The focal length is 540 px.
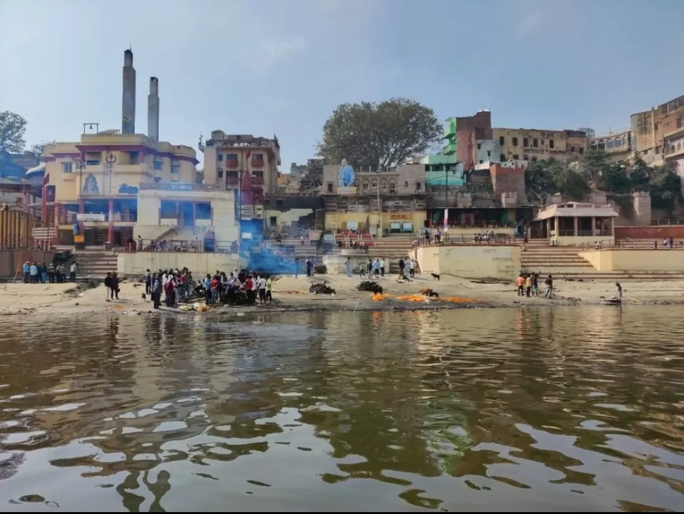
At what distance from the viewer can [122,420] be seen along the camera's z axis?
223 inches

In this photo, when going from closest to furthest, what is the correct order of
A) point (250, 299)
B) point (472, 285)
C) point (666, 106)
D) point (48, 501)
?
1. point (48, 501)
2. point (250, 299)
3. point (472, 285)
4. point (666, 106)

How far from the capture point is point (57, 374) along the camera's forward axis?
8.38 metres

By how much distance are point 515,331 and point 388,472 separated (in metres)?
11.2

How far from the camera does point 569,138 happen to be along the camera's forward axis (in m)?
76.5

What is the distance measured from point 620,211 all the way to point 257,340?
5444 centimetres

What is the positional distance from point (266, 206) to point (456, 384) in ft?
165

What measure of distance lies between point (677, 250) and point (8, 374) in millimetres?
39411

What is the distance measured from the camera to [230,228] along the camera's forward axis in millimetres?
45219

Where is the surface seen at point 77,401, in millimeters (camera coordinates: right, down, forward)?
(-3183, 1742, 6555)

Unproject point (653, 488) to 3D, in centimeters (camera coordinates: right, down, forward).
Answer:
(215, 160, 376)

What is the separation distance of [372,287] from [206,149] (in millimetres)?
40292

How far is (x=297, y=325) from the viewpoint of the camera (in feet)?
53.4

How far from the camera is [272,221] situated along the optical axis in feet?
185

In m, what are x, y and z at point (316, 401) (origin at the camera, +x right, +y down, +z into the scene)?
(-0.31, 1.72, 6.49)

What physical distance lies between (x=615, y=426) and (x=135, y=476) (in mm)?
4408

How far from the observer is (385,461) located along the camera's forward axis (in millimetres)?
4348

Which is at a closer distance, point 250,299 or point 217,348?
point 217,348

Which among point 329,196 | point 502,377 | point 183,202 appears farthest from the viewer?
point 329,196

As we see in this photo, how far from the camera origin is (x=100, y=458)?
4.47m

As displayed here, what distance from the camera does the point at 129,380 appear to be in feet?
25.8

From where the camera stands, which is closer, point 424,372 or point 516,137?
point 424,372

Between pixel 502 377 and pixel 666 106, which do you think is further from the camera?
pixel 666 106
